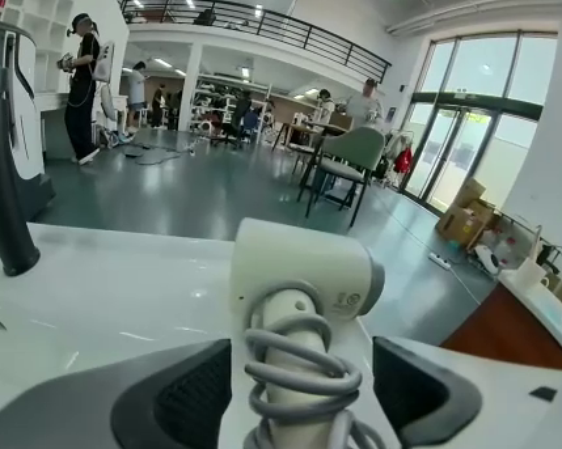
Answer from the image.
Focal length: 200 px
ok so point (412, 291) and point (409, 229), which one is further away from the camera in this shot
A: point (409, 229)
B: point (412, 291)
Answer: A
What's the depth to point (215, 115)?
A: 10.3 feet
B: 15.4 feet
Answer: B
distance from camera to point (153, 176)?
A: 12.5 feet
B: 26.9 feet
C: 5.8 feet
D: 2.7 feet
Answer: C
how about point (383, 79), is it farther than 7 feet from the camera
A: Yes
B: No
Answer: A
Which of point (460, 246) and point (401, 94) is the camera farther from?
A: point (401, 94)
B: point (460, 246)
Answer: A
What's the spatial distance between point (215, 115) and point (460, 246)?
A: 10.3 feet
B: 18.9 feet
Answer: B
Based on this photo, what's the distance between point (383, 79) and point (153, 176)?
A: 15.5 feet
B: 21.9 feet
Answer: B
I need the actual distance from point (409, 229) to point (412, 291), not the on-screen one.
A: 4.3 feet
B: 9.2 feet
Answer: A
